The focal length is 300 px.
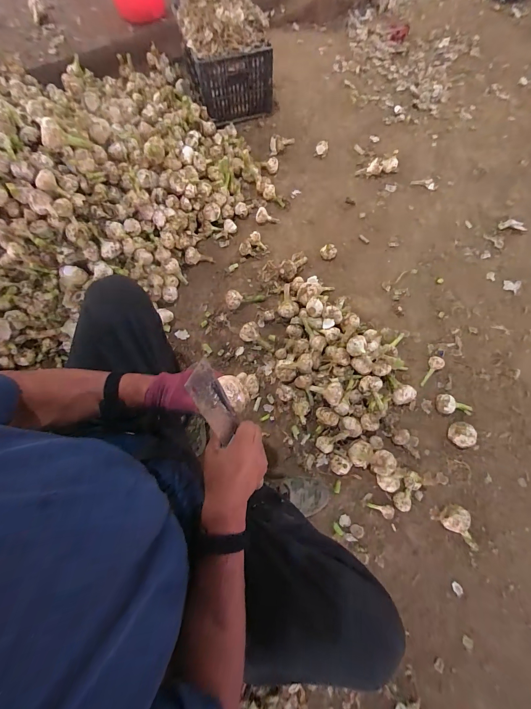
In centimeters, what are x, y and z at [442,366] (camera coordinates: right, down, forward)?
(56.2, 3.9, 94.2)

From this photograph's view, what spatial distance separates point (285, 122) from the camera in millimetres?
1386

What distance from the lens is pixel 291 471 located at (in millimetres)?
837

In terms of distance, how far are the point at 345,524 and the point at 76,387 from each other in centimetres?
74.6

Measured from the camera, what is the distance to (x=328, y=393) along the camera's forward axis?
843 millimetres

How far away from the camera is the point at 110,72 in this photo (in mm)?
1413

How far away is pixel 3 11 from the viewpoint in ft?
4.523

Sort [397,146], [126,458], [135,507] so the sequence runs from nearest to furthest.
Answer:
[135,507] < [126,458] < [397,146]

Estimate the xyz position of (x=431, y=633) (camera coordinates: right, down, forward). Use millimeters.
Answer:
(413, 693, 741)

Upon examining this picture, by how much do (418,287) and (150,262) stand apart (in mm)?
945

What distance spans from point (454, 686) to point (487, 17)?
123.97 inches

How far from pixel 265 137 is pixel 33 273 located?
1.151 metres

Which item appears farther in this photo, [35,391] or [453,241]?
[453,241]

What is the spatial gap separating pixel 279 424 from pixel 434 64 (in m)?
2.086

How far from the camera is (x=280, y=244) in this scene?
44.92 inches

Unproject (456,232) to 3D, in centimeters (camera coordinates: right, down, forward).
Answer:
(75.1, -47.9, 116.8)

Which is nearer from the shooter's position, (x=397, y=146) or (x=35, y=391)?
(x=35, y=391)

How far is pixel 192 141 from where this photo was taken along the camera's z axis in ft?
3.893

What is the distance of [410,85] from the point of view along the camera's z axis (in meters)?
1.498

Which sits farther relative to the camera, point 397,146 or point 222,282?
point 397,146

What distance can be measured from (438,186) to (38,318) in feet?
5.196

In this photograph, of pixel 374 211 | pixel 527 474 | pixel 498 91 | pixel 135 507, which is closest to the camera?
pixel 135 507

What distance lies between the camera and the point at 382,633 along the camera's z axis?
1.250 ft
